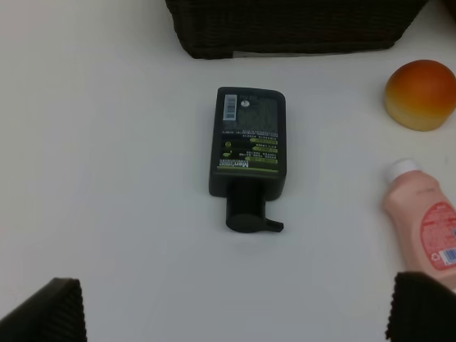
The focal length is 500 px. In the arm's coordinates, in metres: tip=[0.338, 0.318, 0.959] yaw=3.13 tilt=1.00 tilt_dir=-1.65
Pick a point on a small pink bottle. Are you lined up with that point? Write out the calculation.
Small pink bottle: at (438, 245)
Going straight down, the gripper lands: below the picture
Offset right in the picture ≈ 0.179 m
Offset up in the picture ≈ 0.118 m
Picture right, in the arm's axes = (cos(yaw), sin(yaw)) = (cos(3.13), sin(3.13)) = (-1.000, 0.012)
Picture up, in the arm's axes = (-sin(yaw), cos(yaw)) = (-0.012, -1.000)
Move = offset right · picture right + offset up · picture up = 0.179 · (-1.000, 0.012) + 0.118 · (-0.012, -1.000) = (-0.180, -0.116) m
Goal = tip + move = (0.338, 0.318) + (-0.180, -0.116) = (0.158, 0.202) m
Length of the move = √((-0.180)² + (-0.116)²) = 0.214 m
Lined up (within 0.02 m)? 0.214 ≥ 0.02, so no
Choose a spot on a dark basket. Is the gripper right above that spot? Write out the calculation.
Dark basket: at (228, 11)
Going straight down, the gripper lands: below the picture
Offset right in the picture ≈ 0.022 m
Offset up in the picture ≈ 0.342 m
Picture right, in the arm's axes = (cos(yaw), sin(yaw)) = (cos(3.13), sin(3.13)) = (-1.000, 0.012)
Picture up, in the arm's axes = (-sin(yaw), cos(yaw)) = (-0.012, -1.000)
Move = offset right · picture right + offset up · picture up = 0.022 · (-1.000, 0.012) + 0.342 · (-0.012, -1.000) = (-0.026, -0.342) m
Goal = tip + move = (0.338, 0.318) + (-0.026, -0.342) = (0.312, -0.024) m
Length of the move = √((-0.026)² + (-0.342)²) = 0.343 m
Lined up (within 0.02 m)? 0.343 ≥ 0.02, so no
